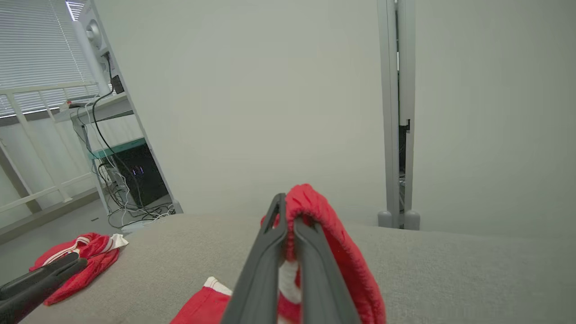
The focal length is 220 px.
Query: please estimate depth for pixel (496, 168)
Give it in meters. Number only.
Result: 0.502
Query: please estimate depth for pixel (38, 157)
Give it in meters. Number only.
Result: 1.851
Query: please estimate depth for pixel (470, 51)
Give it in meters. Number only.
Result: 0.442
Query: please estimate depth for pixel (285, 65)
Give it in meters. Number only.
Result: 0.616
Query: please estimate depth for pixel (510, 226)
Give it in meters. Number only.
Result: 0.534
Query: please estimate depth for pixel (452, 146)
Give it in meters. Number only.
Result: 0.526
